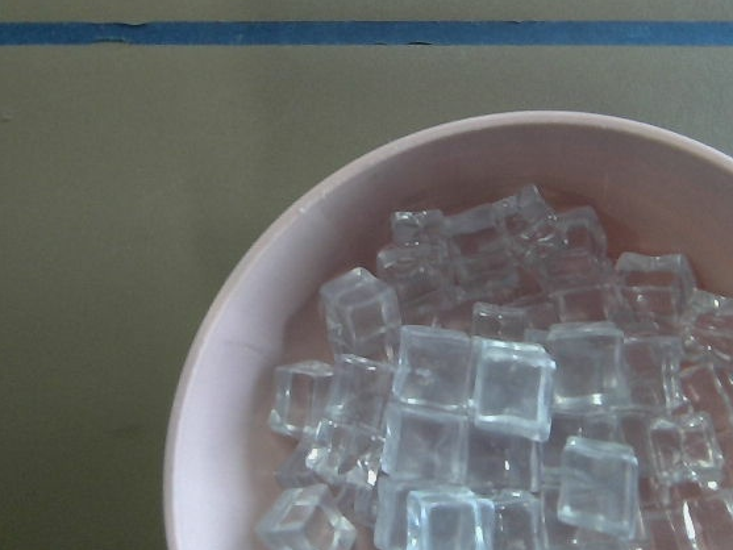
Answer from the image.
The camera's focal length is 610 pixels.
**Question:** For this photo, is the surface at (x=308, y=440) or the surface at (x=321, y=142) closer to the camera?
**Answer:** surface at (x=308, y=440)

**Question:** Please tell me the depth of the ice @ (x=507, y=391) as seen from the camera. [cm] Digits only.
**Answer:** 18.9

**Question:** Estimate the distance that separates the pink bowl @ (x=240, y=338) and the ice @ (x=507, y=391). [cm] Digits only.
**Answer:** 8.3

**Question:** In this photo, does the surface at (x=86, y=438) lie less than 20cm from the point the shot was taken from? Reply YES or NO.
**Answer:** NO

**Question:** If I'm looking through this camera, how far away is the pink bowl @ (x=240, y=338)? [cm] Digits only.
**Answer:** 18.4

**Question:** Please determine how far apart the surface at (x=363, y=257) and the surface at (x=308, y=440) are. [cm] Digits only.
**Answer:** 6.6

